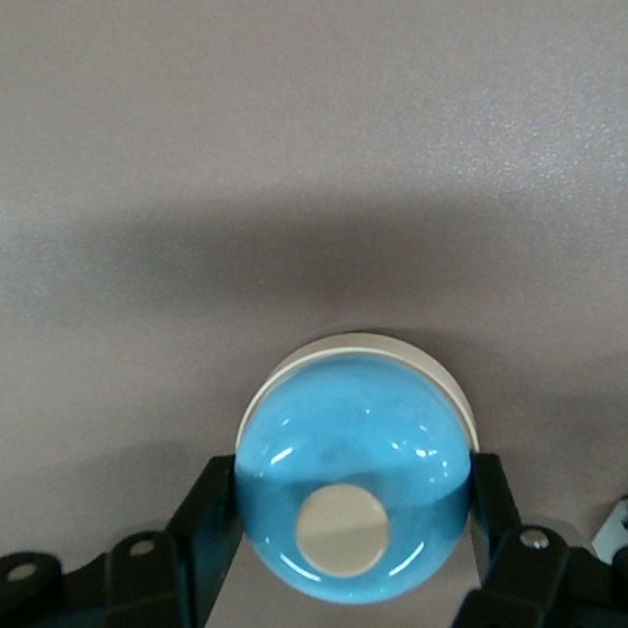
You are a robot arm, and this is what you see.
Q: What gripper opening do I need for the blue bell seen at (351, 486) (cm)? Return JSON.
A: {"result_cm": 5}
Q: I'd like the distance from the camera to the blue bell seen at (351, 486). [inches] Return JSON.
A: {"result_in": 5}
